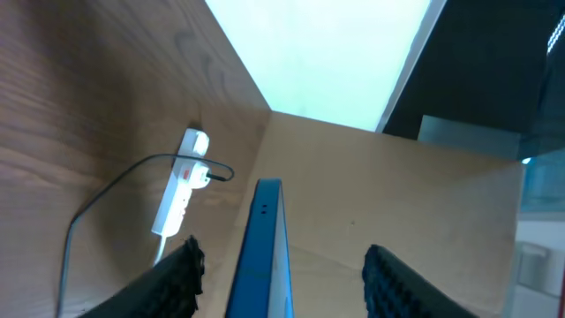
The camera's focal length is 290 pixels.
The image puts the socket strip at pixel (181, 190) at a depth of 540 millimeters.
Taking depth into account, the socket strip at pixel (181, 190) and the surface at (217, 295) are 534 millimeters apart.
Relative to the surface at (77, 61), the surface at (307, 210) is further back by 571 millimeters.
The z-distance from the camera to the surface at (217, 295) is 916 millimeters.
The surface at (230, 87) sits 677 millimeters from the camera.
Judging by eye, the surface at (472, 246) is 748 millimeters from the camera.
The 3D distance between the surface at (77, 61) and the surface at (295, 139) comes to 693 millimeters.
